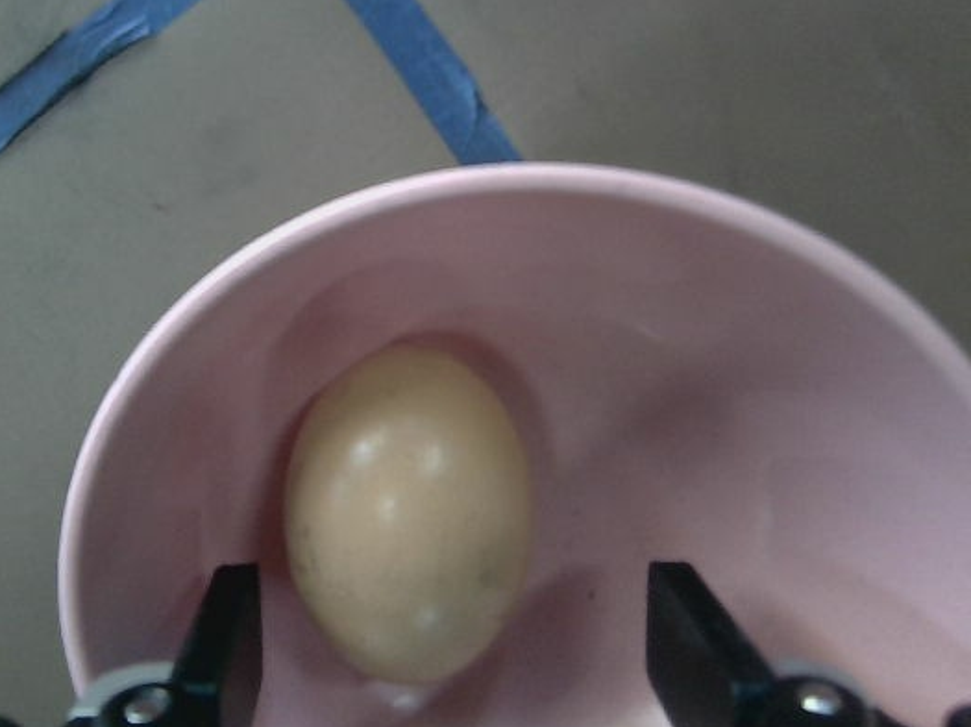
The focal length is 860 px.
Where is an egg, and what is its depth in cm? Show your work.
Location: (409, 481)
Edge pixels: (408, 345), (408, 683)
Size in pixels = 683 - 345 = 338 px
Real size ≈ 5.8 cm
Distance from the camera = focal length × real size / size in pixels = 860 × 5.8 / 338 = 14.8 cm
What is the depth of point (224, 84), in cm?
16.1
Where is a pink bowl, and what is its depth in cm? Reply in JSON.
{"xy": [735, 402], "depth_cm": 14.5}
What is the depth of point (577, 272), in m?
0.135
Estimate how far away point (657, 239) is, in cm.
11.3
